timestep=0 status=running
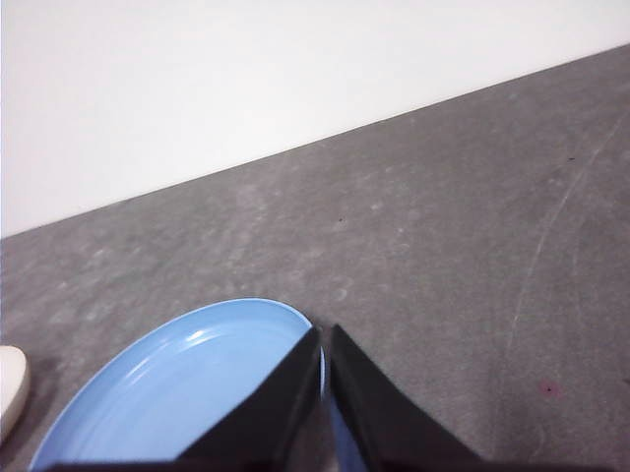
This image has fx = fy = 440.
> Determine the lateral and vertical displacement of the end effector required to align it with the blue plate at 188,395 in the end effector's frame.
Left: 97mm; down: 151mm.
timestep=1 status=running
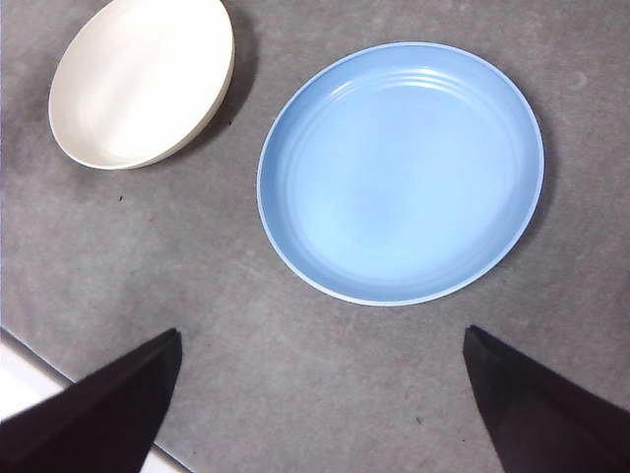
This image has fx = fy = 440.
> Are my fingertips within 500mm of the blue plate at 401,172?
Yes.
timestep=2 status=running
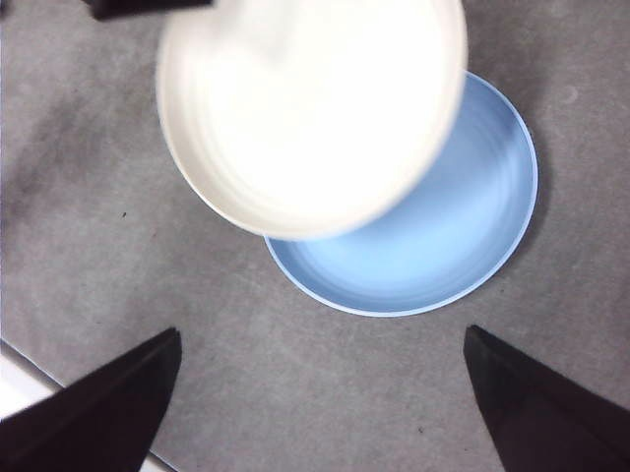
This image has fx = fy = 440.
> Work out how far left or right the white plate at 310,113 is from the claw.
Left: 8mm.
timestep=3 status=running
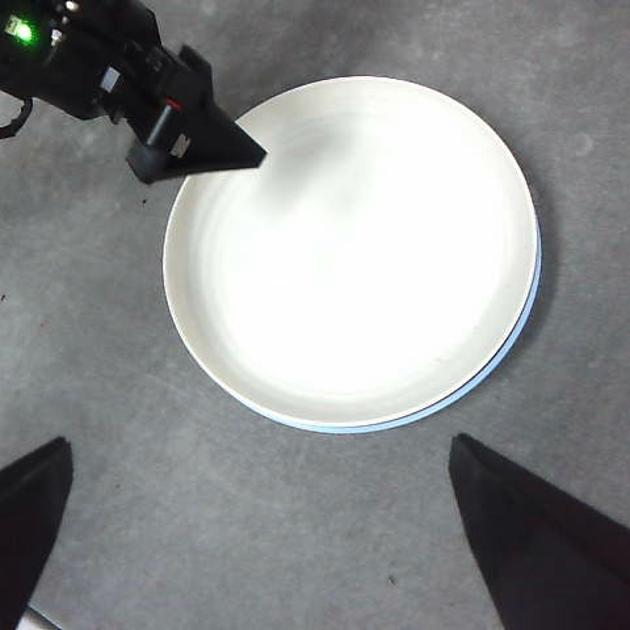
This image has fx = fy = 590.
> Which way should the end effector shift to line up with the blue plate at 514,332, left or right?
Right.
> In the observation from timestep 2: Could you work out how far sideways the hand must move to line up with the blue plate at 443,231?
Right: 86mm.
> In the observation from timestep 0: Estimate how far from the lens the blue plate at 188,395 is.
Approximately 320mm.
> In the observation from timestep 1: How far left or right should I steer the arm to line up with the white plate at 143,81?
Left: 175mm.
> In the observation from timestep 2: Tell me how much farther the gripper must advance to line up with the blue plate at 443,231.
Approximately 192mm.
